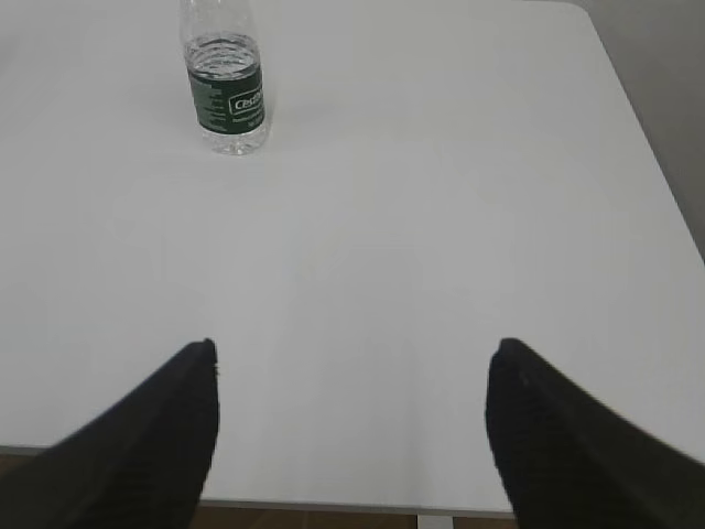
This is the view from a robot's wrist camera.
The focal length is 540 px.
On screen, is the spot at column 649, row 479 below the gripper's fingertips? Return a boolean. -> True
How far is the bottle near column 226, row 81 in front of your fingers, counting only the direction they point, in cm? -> 34.5
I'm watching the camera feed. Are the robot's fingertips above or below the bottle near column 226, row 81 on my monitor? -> Below
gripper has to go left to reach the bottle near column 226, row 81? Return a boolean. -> True
